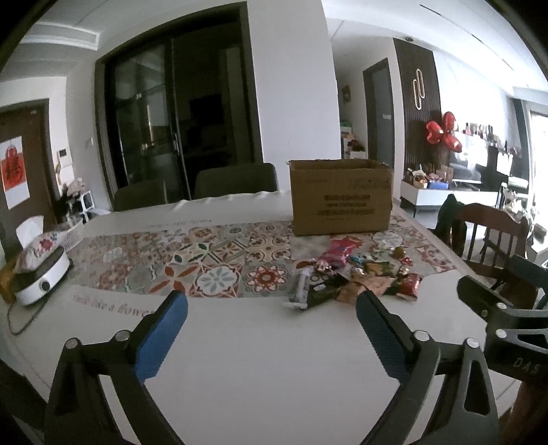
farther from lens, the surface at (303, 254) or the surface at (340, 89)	surface at (340, 89)
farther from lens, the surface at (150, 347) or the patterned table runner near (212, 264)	patterned table runner near (212, 264)
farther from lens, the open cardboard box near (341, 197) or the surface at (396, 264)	open cardboard box near (341, 197)
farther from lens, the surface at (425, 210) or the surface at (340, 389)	surface at (425, 210)
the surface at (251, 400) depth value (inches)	7
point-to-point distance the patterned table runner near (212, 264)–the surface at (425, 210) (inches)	104
